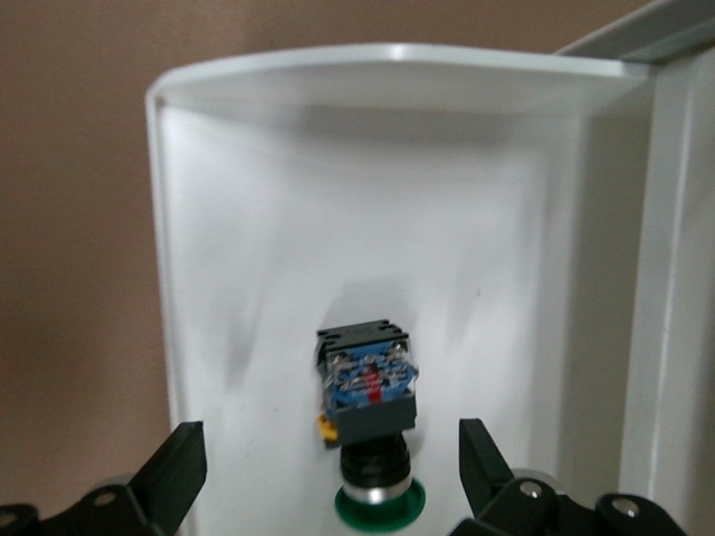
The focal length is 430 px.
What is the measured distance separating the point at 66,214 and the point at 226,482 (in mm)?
165

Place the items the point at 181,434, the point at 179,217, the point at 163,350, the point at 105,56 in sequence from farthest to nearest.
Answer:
the point at 163,350 → the point at 105,56 → the point at 179,217 → the point at 181,434

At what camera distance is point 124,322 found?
23.9cm

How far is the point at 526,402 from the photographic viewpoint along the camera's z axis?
0.793 feet

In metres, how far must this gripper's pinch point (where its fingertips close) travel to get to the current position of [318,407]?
0.07

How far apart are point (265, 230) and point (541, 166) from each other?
13.9 cm

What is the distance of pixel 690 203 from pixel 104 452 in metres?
0.30

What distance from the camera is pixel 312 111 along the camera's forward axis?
195 millimetres

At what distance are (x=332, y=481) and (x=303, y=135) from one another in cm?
18.8

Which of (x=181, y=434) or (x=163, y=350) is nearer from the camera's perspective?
(x=181, y=434)

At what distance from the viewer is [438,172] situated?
21.0cm

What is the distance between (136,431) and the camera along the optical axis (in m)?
0.25

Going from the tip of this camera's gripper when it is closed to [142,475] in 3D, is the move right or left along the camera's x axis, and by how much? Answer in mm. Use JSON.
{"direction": "left", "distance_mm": 48}

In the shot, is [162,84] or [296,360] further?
[296,360]

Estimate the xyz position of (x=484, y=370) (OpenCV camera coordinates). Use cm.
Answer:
(6.8, 5.5, 23.7)

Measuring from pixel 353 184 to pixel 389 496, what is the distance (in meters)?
0.15

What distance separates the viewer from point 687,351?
139 mm

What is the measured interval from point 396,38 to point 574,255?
160 mm

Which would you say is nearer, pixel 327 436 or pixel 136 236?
pixel 327 436

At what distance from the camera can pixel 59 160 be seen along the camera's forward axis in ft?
0.72

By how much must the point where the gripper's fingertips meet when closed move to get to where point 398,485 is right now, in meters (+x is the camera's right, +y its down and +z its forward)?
(0.029, 0.043, 0.042)

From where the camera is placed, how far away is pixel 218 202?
0.20m

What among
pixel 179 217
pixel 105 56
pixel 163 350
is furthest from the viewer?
pixel 163 350

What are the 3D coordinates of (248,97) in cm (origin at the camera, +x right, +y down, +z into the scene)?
(-4.4, -6.9, 17.1)

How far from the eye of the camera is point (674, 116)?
13.0 cm

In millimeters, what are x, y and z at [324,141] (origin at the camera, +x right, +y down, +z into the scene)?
(-17, -60, 201)

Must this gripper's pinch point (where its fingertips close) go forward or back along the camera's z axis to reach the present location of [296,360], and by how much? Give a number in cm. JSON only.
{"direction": "forward", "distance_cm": 6.0}
